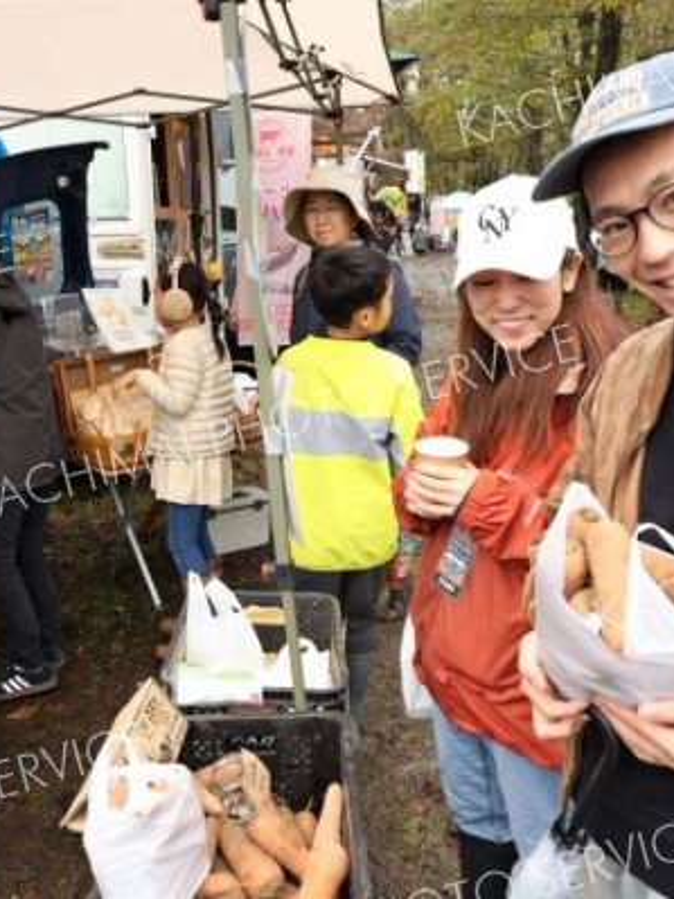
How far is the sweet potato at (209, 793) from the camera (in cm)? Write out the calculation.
Endpoints: (204, 767), (213, 815)
Real size ≈ 12.3 cm
Size in the image = √((213 - 204)² + (815 - 767)²) = 49 px
Focal length ≈ 850 px
Distance from the camera = focal length · real size / size in the image = 850 · 12.3 / 49 = 213.4 cm
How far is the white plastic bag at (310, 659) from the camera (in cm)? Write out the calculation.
Endpoints: (262, 676), (336, 676)
Real size ≈ 23.1 cm
Size in the image = 336 - 262 = 74 px
Distance from the camera = focal length · real size / size in the image = 850 · 23.1 / 74 = 265.3 cm
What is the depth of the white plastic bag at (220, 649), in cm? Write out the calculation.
Endpoints: (216, 577), (216, 705)
Real size ≈ 38.7 cm
Size in the image = 705 - 577 = 128 px
Distance from the camera = focal length · real size / size in the image = 850 · 38.7 / 128 = 257.0 cm
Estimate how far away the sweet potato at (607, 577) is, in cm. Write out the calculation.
Endpoints: (611, 520), (611, 648)
Real size ≈ 16.8 cm
Size in the image = 648 - 520 = 128 px
Distance from the camera = focal length · real size / size in the image = 850 · 16.8 / 128 = 111.6 cm
